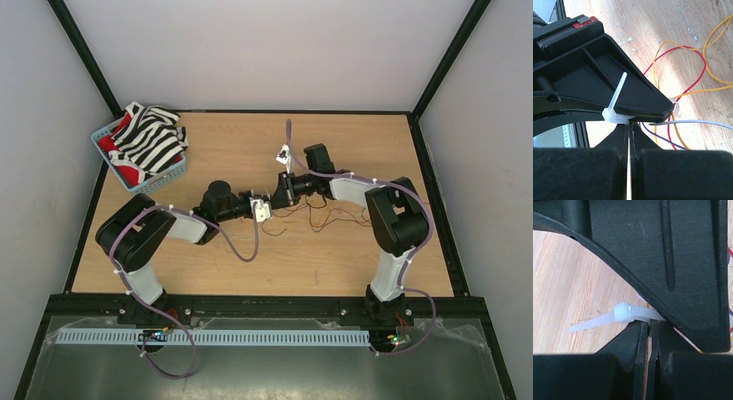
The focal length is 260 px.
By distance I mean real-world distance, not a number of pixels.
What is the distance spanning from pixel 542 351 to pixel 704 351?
30.2 cm

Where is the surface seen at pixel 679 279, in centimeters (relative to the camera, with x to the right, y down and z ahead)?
(2.0, -0.9, 11.0)

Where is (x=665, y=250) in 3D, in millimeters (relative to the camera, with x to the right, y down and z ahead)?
(14, -21, 107)

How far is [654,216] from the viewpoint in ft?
0.357

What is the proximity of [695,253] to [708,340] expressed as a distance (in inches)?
1.51

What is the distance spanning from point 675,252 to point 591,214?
4.0 cm

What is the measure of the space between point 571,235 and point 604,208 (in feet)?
0.061

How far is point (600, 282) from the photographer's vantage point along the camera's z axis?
1.078 feet

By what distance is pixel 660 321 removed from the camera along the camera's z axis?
11.8 cm

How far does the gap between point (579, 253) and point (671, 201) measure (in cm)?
29.3

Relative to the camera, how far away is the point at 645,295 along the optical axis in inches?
4.46

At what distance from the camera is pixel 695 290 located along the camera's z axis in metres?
0.110

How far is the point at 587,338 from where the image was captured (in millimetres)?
315

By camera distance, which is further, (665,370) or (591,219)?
(591,219)

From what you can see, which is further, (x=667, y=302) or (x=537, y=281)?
(x=537, y=281)

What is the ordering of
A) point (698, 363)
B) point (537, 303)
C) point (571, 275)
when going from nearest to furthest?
1. point (698, 363)
2. point (571, 275)
3. point (537, 303)

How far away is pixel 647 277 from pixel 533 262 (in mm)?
411

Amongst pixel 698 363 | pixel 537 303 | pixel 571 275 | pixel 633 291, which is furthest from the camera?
pixel 537 303

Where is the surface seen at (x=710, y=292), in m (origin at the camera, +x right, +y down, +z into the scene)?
(0.033, -0.003, 0.109)

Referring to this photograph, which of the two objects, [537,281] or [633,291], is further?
[537,281]

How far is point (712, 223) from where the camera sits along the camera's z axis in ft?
0.343

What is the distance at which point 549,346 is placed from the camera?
1.190 ft

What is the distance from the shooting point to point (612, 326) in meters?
0.292
